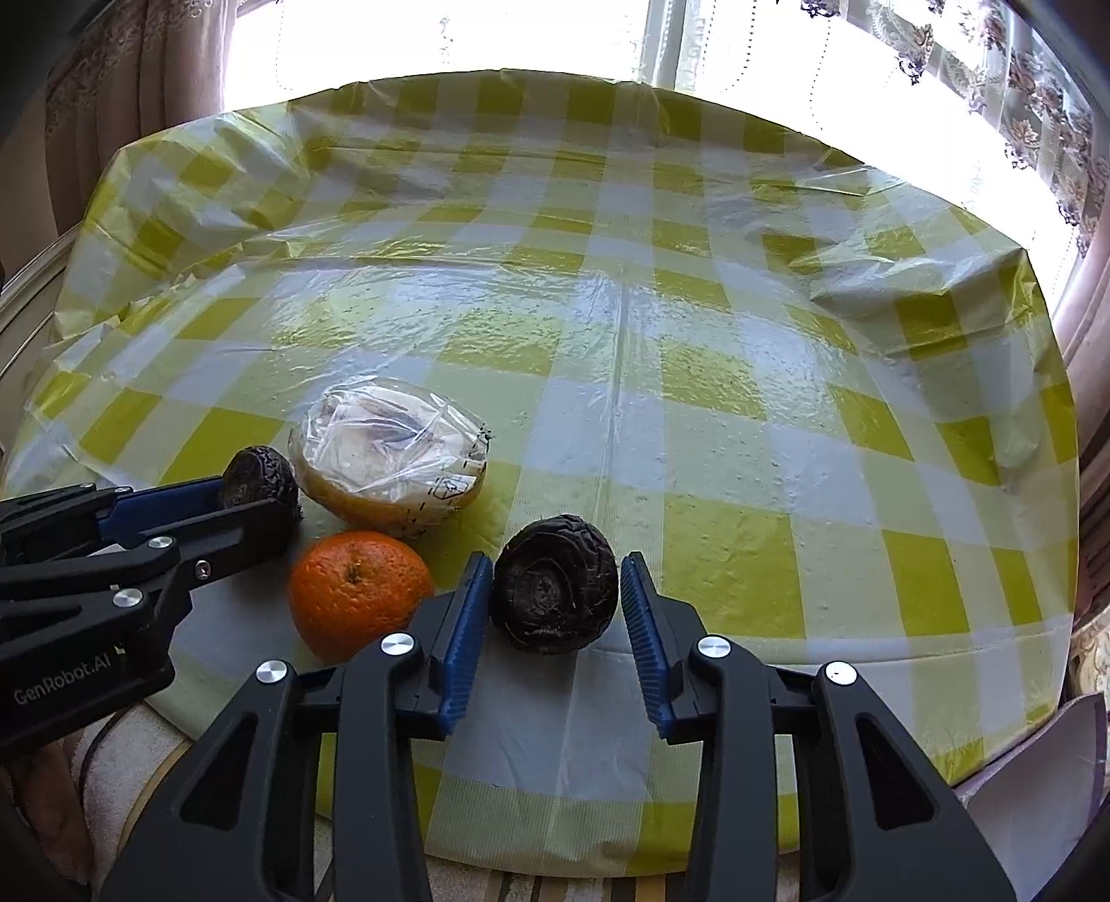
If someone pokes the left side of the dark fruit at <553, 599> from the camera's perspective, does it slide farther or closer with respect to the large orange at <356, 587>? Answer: farther
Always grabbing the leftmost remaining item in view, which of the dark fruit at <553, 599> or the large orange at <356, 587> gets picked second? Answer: the dark fruit
